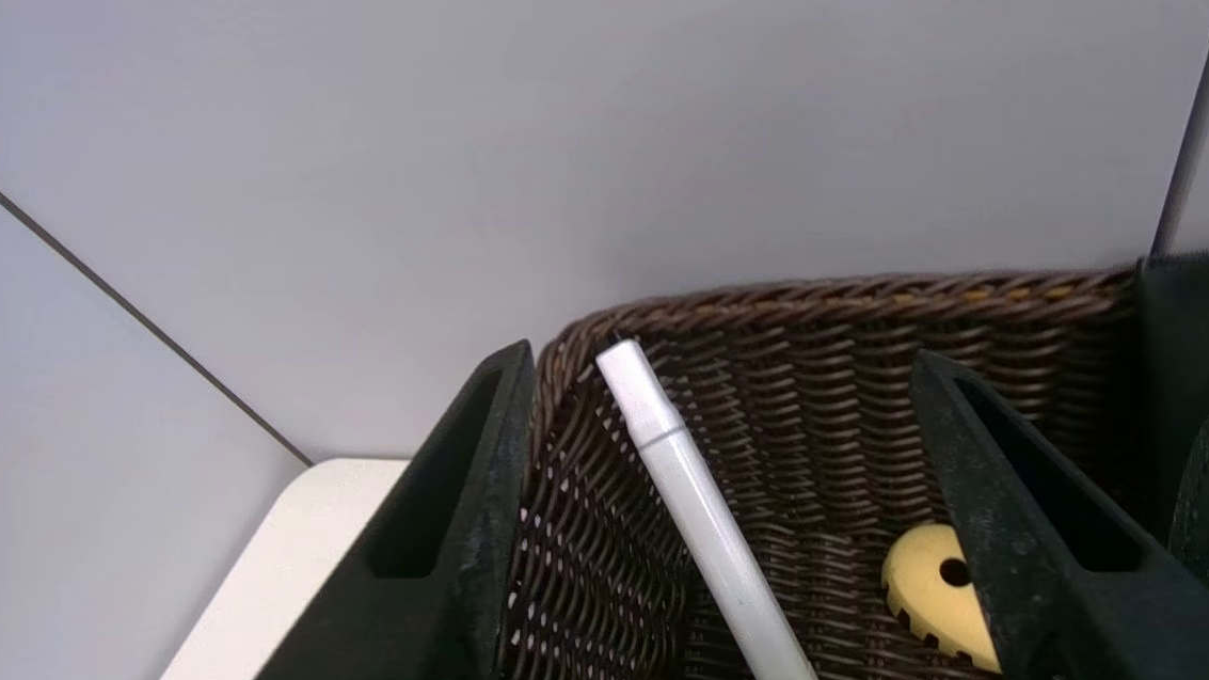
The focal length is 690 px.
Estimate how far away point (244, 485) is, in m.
0.37
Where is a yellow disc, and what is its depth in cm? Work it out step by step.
Position in the image: (931, 592)
Endpoints: (908, 530), (951, 657)
Apparent span = √((951 - 908)² + (657 - 530)²) = 134 px
Actual span ≈ 4.1 cm
Distance from the camera = focal length · actual span / apparent span = 690 · 4.1 / 134 = 21.1 cm
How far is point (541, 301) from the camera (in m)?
0.25
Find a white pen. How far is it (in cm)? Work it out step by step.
Position in the image: (712, 534)
Endpoints: (698, 567), (747, 542)
Apparent span = √((747 - 698)² + (567 - 542)²) = 55 px
Actual span ≈ 1.7 cm
Distance from the camera = focal length · actual span / apparent span = 690 · 1.7 / 55 = 21.3 cm
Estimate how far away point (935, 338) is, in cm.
20.0
